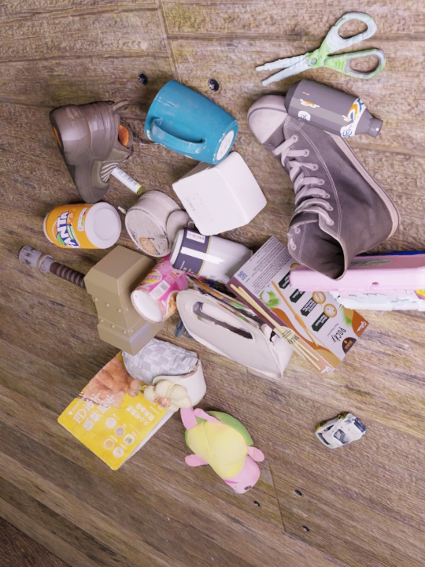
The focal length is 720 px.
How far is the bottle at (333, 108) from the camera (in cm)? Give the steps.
Opposite edges: (287, 91), (381, 128)
Actual size parallel to the image plane: about 11.4 cm
Apparent size = sqrt((381 - 287)^2 + (128 - 91)^2) = 101 px
Distance from the camera = focal length * actual size / apparent size = 720 * 11.4 / 101 = 81.3 cm
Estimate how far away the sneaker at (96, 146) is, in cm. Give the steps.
Opposite edges: (91, 102), (91, 203)
Actual size parallel to the image plane: about 15.2 cm
Apparent size = 203 - 102 = 101 px
Distance from the camera = focal length * actual size / apparent size = 720 * 15.2 / 101 = 108.4 cm
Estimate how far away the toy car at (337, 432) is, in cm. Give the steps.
Opposite edges: (320, 442), (362, 421)
Actual size parallel to the image plane: about 7.8 cm
Apparent size = sqrt((362 - 320)^2 + (442 - 421)^2) = 47 px
Distance from the camera = focal length * actual size / apparent size = 720 * 7.8 / 47 = 119.5 cm
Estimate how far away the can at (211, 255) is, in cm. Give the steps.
Opposite edges: (175, 236), (249, 258)
Actual size parallel to the image plane: about 11.5 cm
Apparent size = sqrt((249 - 175)^2 + (258 - 236)^2) = 77 px
Distance from the camera = focal length * actual size / apparent size = 720 * 11.5 / 77 = 107.5 cm
